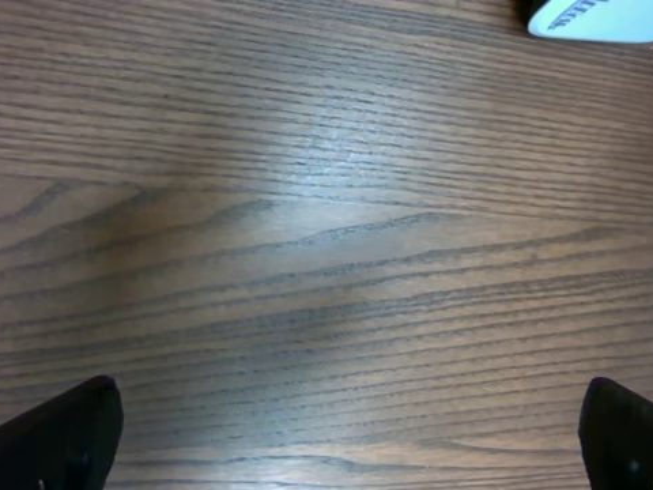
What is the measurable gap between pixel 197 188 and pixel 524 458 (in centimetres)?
22.5

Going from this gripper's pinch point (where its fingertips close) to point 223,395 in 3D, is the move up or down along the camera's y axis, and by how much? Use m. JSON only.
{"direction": "down", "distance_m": 0.037}

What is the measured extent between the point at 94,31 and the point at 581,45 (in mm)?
229

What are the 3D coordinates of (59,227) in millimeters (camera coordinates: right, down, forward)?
(-112, -7, 189)

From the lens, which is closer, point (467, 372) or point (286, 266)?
point (286, 266)

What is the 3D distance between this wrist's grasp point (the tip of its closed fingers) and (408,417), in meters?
0.148

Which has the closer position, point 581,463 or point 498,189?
point 498,189

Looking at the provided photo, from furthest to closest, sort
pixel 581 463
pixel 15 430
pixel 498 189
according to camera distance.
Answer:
pixel 581 463
pixel 498 189
pixel 15 430

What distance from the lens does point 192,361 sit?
205mm

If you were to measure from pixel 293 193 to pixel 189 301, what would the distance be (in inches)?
2.66

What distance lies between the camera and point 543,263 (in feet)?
0.755

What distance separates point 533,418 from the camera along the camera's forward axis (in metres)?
0.240

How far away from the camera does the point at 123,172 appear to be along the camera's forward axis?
0.191 m

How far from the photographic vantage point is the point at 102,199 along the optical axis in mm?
191

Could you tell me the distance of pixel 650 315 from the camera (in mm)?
246

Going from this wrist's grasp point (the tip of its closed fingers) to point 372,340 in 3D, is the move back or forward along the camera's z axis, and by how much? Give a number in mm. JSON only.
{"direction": "forward", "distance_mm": 124}

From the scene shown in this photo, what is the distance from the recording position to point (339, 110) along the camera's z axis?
204mm

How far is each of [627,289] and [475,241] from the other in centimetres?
9.9

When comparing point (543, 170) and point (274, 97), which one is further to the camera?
point (543, 170)

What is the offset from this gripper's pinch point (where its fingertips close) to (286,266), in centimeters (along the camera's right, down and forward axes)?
(-2.1, -2.4, 11.2)

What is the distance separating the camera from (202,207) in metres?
0.198

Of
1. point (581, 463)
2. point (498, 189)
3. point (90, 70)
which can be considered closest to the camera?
point (90, 70)

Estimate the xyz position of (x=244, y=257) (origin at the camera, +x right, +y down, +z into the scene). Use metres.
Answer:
(-0.037, 0.006, 0.204)

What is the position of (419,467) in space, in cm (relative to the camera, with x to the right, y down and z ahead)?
(4.9, 11.8, 23.1)

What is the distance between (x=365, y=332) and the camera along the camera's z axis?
0.714 ft

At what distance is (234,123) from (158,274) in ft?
0.245

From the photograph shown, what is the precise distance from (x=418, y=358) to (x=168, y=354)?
0.396ft
